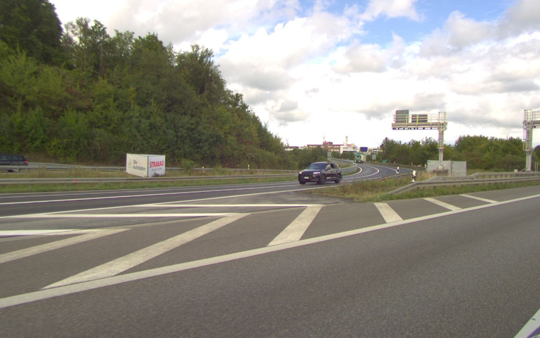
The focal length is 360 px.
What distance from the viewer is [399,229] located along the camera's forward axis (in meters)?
8.91

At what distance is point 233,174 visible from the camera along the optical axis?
1543 inches

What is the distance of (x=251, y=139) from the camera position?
73848 mm

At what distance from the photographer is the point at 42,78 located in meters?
41.0

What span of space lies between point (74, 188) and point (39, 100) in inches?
1077

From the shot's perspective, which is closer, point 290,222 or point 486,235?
point 486,235

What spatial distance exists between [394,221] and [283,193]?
8.67m

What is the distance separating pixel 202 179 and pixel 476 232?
939 inches

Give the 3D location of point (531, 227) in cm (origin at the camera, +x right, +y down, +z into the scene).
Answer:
(640, 138, 942)

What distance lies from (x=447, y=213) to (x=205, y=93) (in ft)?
222

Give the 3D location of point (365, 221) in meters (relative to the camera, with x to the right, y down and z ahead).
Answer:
(2.62, 1.38, 10.24)

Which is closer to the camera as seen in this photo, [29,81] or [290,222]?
[290,222]

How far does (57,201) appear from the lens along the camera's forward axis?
13.7 meters

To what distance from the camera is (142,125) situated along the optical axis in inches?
1918

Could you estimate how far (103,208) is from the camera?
11.7 m

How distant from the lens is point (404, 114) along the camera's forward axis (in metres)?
46.1

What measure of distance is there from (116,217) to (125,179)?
52.2 feet

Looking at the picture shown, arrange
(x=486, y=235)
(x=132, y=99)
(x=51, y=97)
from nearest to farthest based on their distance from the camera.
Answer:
(x=486, y=235) < (x=51, y=97) < (x=132, y=99)

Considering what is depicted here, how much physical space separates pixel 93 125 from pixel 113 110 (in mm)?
4053

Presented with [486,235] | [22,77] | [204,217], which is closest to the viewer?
[486,235]

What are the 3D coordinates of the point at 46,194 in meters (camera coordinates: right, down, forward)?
(-11.59, 1.29, 17.93)

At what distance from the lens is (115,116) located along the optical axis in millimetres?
47009

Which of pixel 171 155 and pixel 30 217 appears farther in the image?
pixel 171 155
